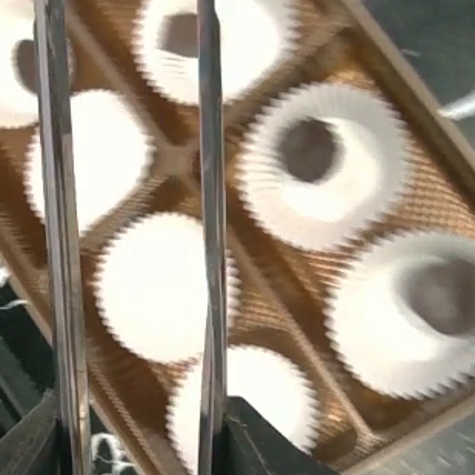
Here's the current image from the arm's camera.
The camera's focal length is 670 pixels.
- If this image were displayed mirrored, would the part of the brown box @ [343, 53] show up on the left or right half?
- Left.
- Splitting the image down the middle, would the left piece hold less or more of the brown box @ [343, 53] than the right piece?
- Less.
